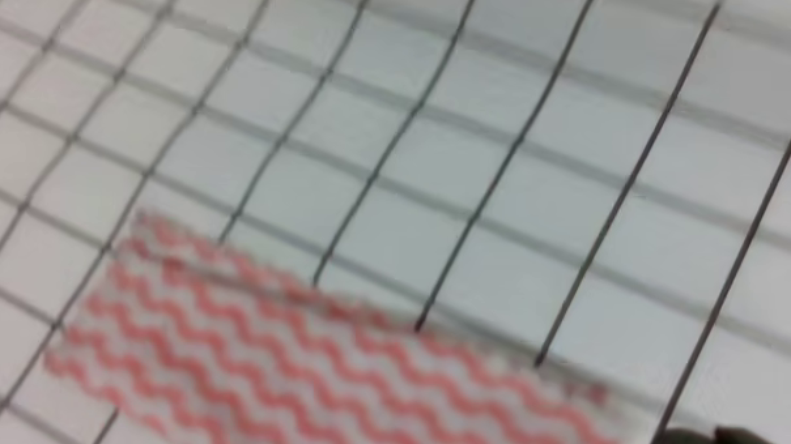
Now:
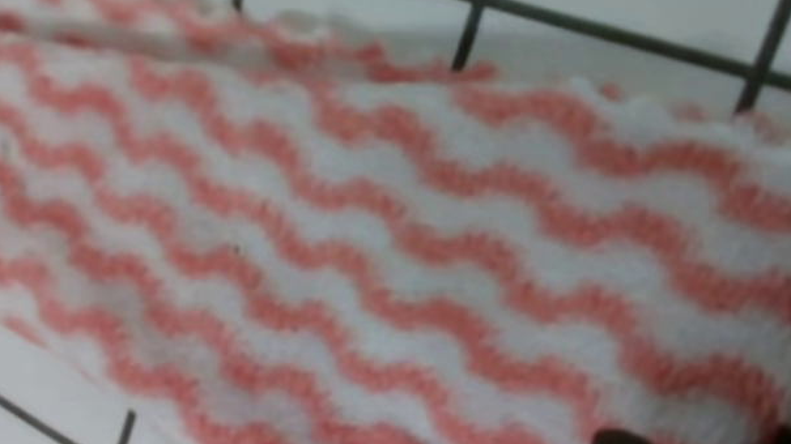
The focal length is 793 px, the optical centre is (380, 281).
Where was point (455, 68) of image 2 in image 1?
[416, 331]
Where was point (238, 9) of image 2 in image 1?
[315, 286]
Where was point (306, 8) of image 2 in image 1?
[347, 291]
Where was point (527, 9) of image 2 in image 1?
[449, 314]
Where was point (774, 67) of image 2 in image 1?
[546, 357]
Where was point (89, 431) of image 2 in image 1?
out of view
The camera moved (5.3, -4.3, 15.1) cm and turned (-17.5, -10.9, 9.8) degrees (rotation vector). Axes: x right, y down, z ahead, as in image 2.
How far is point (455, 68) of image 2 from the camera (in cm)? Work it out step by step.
Match in image 1: (416, 331)
Lens distortion: small
Corrected for the turn = (416, 331) rotated by (17.5, 10.9, -9.8) degrees = (561, 62)
Disparity in x = 561 − 455 = 106 px
Pixels from centre = 561 − 380 = 181 px
Depth = (focal length × move right − pixels from centre × move ahead) / disparity = (793 × 5.3 − 181 × 15.1) / 106 = (4202.9 − 2733.1) / 106 = 1469.8 / 106 = 13.9 cm
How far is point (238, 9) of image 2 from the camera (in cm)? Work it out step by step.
Match in image 1: (315, 286)
Lens distortion: small
Corrected for the turn = (315, 286) rotated by (17.5, 10.9, -9.8) degrees = (448, 35)
Disparity in x = 448 − 238 = 210 px
Pixels from centre = 448 − 380 = 68 px
Depth = (focal length × move right − pixels from centre × move ahead) / disparity = (793 × 5.3 − 68 × 15.1) / 210 = (4202.9 − 1026.8) / 210 = 3176.1 / 210 = 15.1 cm
